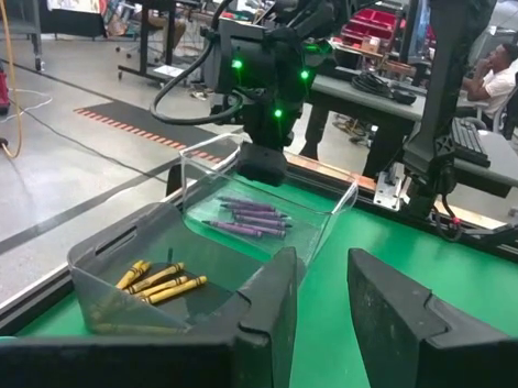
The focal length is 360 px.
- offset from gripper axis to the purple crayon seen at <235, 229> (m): 0.09 left; 0.17 down
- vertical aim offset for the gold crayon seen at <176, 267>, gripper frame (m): 0.16 down
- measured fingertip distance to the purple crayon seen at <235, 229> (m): 0.43
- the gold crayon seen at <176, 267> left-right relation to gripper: left
